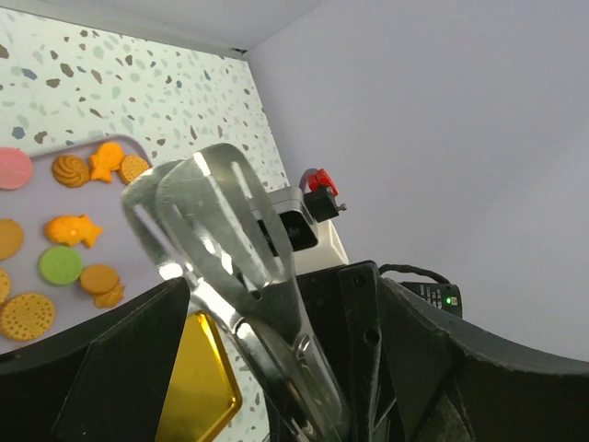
To reach the lilac tray at [43, 200], the hand has to go left.
